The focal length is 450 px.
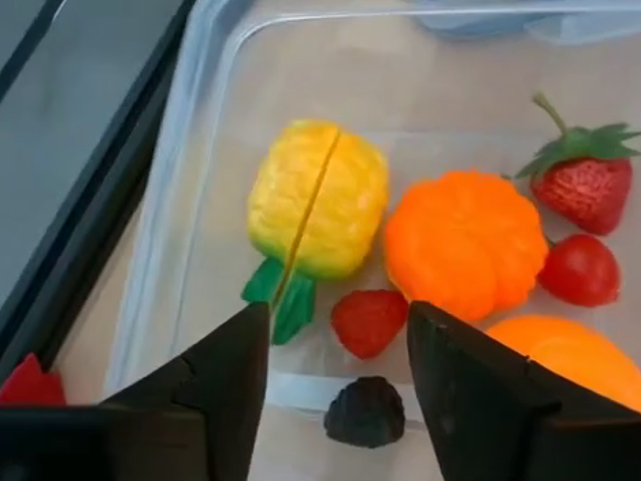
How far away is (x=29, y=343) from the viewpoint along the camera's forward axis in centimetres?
16.9

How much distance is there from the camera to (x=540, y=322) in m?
0.128

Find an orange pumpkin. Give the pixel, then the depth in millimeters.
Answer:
[466, 245], 137 millimeters

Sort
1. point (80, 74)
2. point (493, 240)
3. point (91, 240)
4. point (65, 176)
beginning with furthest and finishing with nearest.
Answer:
point (80, 74)
point (65, 176)
point (91, 240)
point (493, 240)

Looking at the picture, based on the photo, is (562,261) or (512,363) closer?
(512,363)

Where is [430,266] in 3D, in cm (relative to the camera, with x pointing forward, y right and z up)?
(13.9, 3.4, -0.8)

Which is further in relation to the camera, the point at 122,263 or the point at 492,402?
the point at 122,263

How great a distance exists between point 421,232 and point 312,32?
130 millimetres

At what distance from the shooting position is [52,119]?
1.232 meters

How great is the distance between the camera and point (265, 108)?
0.207m

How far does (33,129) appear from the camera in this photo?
1.228 meters

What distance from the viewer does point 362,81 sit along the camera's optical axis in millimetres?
205

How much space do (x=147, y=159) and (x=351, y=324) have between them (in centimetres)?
11.9

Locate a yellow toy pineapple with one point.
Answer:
(318, 200)

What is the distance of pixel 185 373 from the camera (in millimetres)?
67

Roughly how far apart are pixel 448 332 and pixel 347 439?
0.259ft

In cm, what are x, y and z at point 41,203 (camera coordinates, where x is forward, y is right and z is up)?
(114.9, -74.6, 9.9)

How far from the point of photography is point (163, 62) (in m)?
0.204

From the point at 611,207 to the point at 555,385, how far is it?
10.9 centimetres
